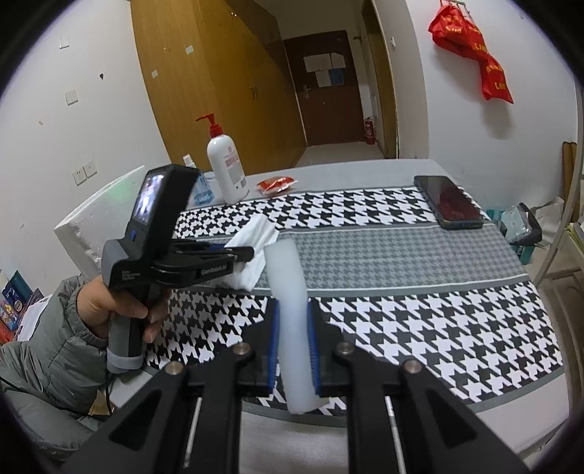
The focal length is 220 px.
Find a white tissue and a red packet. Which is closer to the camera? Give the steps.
White tissue: at (256, 233), depth ≈ 30.0 cm
Red packet: at (276, 184), depth ≈ 43.2 cm
Comparison: 30.0 < 43.2
Closer to the camera: white tissue
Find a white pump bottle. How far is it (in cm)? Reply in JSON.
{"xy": [226, 171], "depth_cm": 41.9}
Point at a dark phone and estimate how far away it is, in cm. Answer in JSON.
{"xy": [451, 204], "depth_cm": 27.7}
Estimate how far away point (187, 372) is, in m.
0.063
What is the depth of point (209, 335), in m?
0.212
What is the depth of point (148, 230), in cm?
14.8
